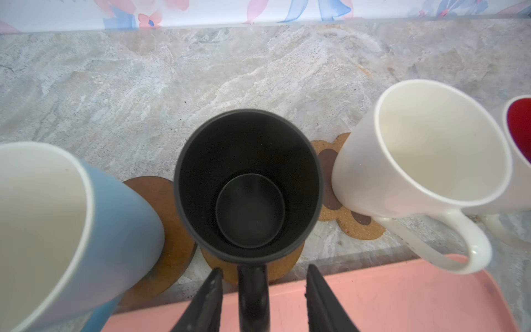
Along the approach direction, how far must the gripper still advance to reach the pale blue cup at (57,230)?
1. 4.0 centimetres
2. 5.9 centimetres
1. 4.0 centimetres
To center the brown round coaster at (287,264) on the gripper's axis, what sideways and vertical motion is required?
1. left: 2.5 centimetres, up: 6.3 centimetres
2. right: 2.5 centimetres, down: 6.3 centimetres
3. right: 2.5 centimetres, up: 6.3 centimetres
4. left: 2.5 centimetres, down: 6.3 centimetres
2. right: 2.5 centimetres, down: 6.3 centimetres
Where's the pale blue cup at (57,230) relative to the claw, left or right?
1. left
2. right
1. left
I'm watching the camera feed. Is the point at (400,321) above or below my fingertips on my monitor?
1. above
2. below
2. below
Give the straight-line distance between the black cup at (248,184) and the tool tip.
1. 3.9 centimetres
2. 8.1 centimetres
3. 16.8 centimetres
2. 8.1 centimetres
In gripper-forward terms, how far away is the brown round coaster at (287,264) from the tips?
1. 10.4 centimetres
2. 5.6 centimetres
2. 5.6 centimetres
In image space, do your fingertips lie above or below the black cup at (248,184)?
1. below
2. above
1. below
